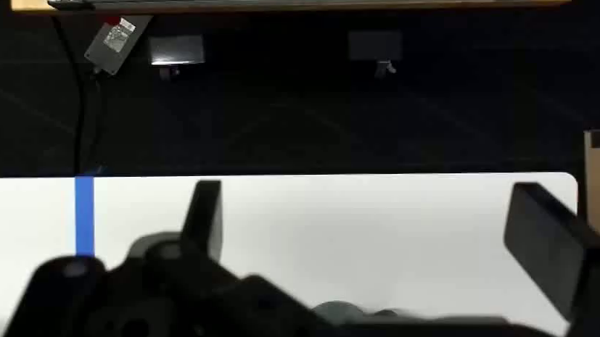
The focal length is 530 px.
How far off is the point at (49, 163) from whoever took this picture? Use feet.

4.4 feet

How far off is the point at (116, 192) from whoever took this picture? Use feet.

2.1 feet

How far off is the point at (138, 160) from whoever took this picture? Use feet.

4.4 feet

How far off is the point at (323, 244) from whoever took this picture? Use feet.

2.2 feet

